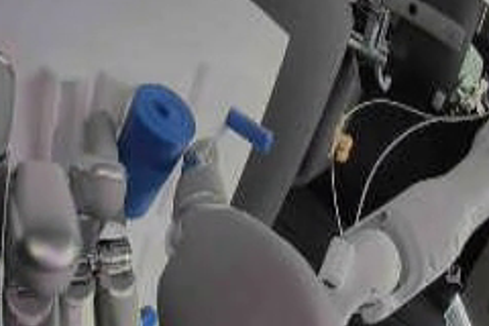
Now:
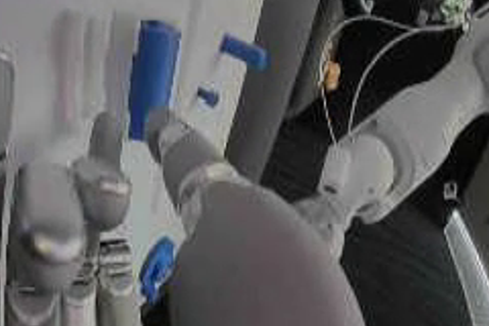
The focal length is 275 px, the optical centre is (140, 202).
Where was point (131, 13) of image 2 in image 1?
[124, 77]
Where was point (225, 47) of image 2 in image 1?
[229, 123]
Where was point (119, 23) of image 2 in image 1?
[107, 87]
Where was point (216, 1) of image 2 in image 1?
[225, 72]
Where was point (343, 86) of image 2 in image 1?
[353, 164]
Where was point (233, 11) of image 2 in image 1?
[242, 85]
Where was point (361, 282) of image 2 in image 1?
out of view
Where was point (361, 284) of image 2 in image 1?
out of view
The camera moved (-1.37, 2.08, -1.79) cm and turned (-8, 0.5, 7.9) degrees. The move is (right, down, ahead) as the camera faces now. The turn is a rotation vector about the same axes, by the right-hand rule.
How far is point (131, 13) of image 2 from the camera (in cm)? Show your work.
Match in image 1: (124, 77)
Lens distortion: too large to triangulate
Estimated depth ~ 15.5 cm
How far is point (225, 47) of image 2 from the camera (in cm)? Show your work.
Match in image 1: (229, 123)
Lens distortion: too large to triangulate
Estimated depth ~ 24.1 cm
